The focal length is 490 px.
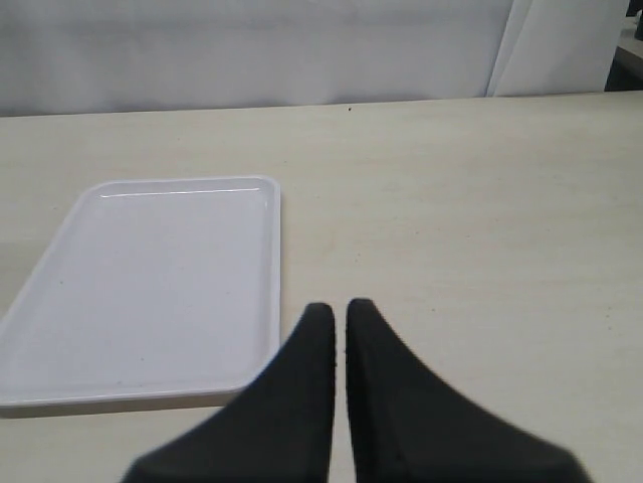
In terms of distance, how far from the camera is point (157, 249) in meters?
0.41

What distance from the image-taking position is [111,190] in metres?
0.47

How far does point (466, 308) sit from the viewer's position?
1.151 feet

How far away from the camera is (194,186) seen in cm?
48.1

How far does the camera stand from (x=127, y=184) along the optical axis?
478mm

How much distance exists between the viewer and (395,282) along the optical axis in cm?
37.2

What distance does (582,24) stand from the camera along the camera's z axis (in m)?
0.63

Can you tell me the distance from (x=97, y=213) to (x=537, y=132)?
0.48 meters

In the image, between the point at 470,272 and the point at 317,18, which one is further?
the point at 317,18

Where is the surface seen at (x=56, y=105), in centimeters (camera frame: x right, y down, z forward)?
(-35.4, -15.5, 67.2)

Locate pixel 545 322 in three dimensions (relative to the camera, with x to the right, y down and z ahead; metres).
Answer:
(0.154, 0.069, 0.341)

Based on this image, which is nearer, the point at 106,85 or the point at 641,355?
the point at 641,355

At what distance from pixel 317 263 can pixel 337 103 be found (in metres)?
0.35

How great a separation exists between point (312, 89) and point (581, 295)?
1.430 feet

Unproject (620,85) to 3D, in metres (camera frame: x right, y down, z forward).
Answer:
(0.481, -0.217, 0.801)

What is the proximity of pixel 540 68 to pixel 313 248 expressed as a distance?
45.5 centimetres

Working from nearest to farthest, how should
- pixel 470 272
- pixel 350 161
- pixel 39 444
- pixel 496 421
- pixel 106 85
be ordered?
pixel 496 421 → pixel 39 444 → pixel 470 272 → pixel 350 161 → pixel 106 85

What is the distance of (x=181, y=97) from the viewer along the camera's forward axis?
674 millimetres

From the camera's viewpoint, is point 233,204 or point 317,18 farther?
point 317,18

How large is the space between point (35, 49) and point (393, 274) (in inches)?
21.57

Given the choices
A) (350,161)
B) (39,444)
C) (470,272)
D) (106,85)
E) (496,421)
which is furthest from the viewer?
(106,85)

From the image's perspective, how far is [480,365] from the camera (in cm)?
31.1

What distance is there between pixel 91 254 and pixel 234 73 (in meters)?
0.34
